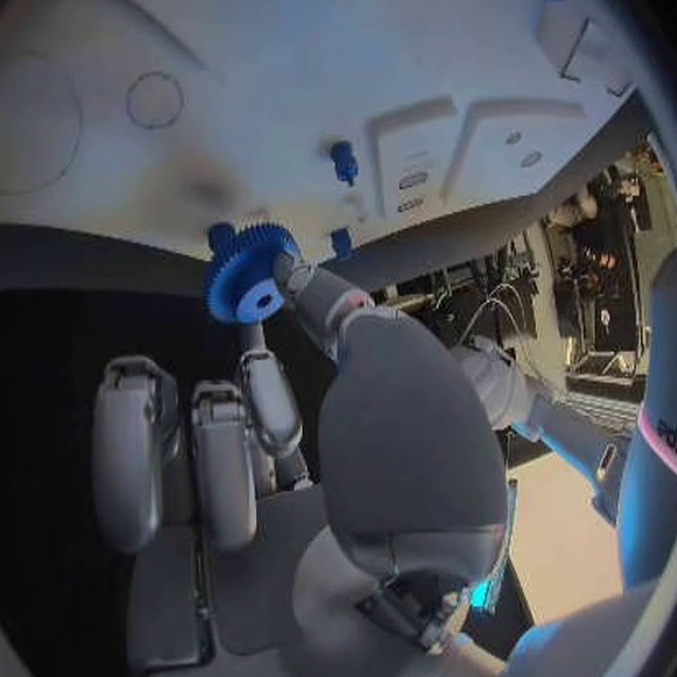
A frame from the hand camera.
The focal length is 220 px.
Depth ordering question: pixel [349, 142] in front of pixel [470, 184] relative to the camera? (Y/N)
Y
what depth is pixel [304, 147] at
4.3 inches
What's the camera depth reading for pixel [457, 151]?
5.2 inches
